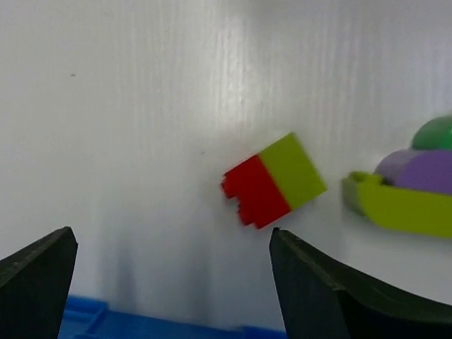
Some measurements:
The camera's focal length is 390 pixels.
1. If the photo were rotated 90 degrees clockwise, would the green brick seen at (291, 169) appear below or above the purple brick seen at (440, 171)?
above
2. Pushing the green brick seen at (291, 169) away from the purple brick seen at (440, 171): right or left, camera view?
left
